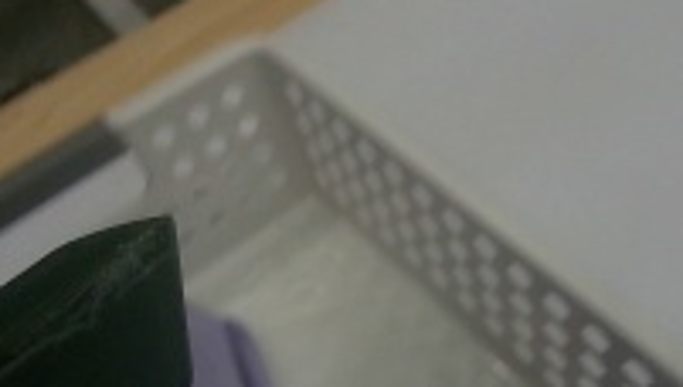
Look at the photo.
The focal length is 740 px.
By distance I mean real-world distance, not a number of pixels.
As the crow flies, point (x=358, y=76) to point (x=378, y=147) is 5.8 inches.
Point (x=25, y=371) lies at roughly 2.7 inches from the camera.
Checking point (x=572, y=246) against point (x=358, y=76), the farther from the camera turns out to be point (x=358, y=76).
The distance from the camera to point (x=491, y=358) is 10.6 inches.
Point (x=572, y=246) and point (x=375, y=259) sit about 3.2 inches from each other.
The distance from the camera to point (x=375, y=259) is 12.2 inches.
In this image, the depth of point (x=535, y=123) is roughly 13.4 inches.
